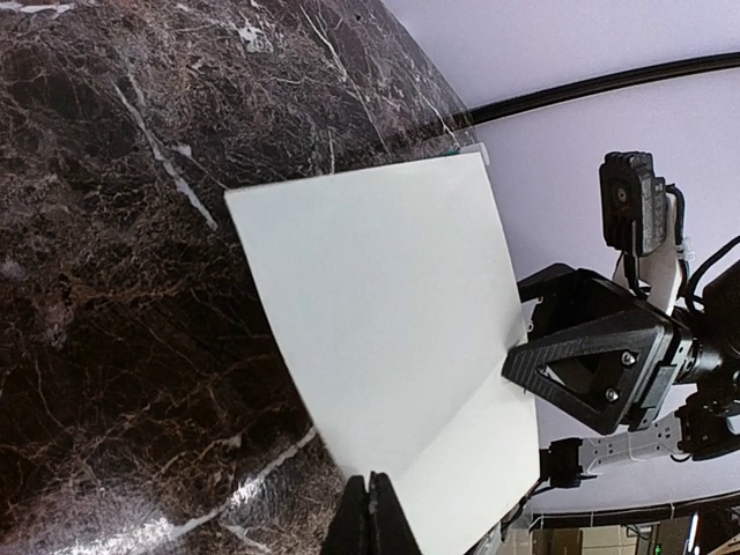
Could you estimate how far the spot at pixel (101,82) is from the camera?
[A] 9 cm [B] 13 cm [C] 6 cm [D] 4 cm
Answer: B
depth from camera for the spot at pixel (222,179)
[A] 9 cm [B] 2 cm [C] 19 cm [D] 4 cm
Answer: C
Which is closer: the spot at pixel (515,194), the spot at pixel (490,263)?
[A] the spot at pixel (515,194) [B] the spot at pixel (490,263)
Answer: B
I'm wondering how far the spot at pixel (101,82) is from the spot at pixel (317,376).
[A] 8 cm [B] 15 cm
Answer: B
How far is the spot at pixel (317,376) from me, looking through this camera?
[A] 21 cm [B] 11 cm
Answer: B
how far apart the spot at pixel (490,263) and the spot at pixel (515,194)
[A] 39 cm [B] 162 cm [C] 79 cm
Answer: C
